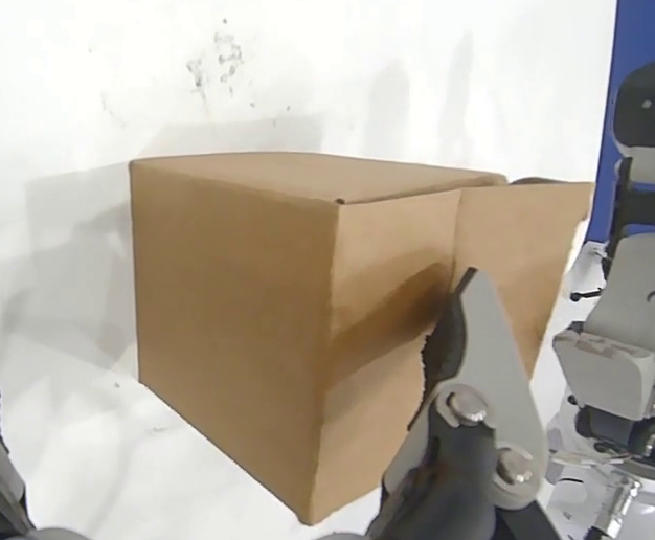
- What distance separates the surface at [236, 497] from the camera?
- 23.1 centimeters
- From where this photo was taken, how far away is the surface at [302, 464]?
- 12.1 centimeters
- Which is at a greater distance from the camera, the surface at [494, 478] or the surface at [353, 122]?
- the surface at [353, 122]
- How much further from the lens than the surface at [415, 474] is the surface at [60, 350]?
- 5.7 centimeters
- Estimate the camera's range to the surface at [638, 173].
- 22.3 centimeters
